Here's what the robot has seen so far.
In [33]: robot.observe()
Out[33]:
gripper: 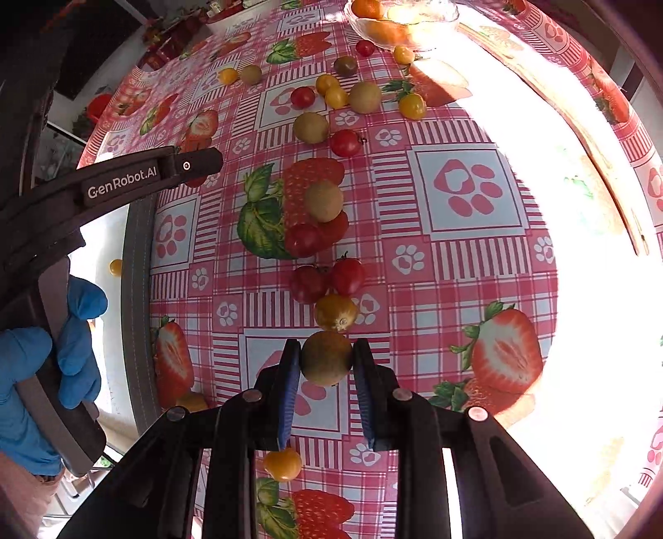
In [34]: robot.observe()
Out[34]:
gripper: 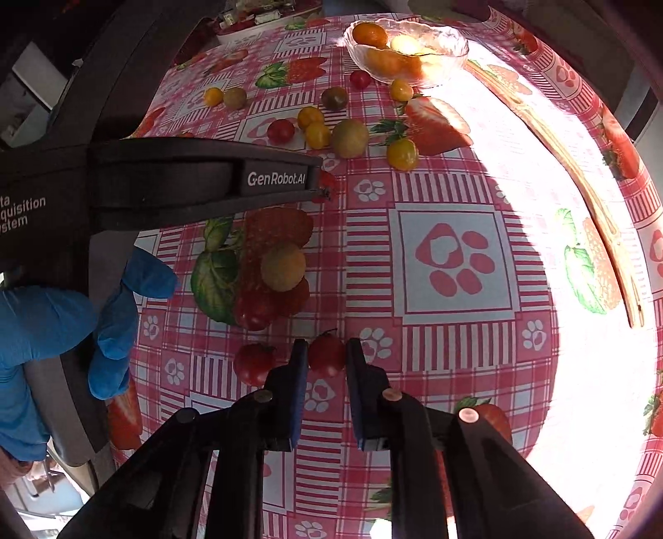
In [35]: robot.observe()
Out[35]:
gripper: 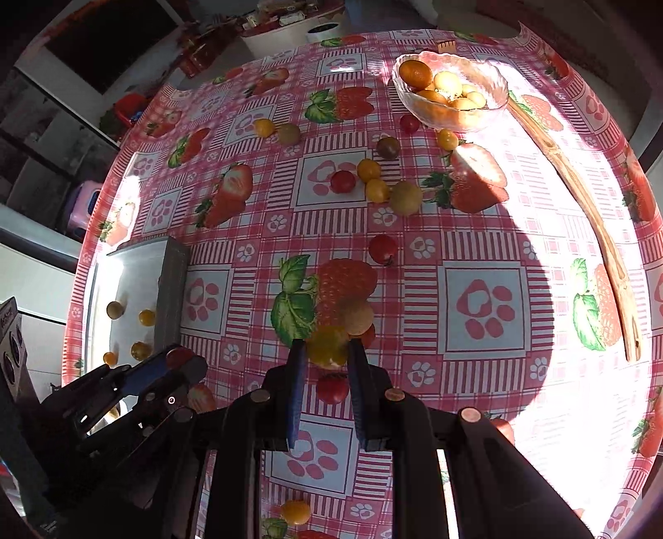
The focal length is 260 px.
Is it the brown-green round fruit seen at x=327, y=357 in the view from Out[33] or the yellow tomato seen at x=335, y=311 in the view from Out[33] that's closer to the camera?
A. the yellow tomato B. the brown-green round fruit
B.
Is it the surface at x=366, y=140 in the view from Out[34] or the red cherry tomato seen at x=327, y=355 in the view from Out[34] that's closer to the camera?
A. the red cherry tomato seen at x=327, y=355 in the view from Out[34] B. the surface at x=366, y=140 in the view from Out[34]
A.
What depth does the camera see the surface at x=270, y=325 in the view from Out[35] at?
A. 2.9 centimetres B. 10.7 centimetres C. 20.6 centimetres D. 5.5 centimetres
C.
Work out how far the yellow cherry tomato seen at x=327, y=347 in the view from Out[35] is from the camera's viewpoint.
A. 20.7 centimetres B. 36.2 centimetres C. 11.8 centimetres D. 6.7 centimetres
C.
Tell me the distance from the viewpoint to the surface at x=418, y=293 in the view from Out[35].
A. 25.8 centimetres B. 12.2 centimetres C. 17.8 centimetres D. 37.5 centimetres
C.
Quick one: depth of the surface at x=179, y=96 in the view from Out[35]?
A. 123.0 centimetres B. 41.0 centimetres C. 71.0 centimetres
B.
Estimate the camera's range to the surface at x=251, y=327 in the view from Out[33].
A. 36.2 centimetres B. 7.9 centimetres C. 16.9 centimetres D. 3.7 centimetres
C.
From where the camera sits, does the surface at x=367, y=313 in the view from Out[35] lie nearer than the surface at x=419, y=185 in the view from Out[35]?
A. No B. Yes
B.
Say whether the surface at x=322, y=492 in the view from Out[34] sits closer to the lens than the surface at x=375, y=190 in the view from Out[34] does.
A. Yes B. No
A.
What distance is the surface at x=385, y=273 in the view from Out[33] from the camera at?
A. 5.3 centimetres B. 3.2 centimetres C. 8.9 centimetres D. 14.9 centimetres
D.
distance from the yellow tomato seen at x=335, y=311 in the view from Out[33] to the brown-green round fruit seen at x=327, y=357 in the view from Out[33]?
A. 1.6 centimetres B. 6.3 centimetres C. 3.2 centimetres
C.
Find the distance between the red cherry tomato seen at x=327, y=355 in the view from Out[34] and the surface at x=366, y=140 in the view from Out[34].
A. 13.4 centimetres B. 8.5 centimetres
A.
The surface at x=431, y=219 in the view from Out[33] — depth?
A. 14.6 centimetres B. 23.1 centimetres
A.
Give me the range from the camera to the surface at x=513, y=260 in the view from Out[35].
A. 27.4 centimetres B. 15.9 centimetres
B.
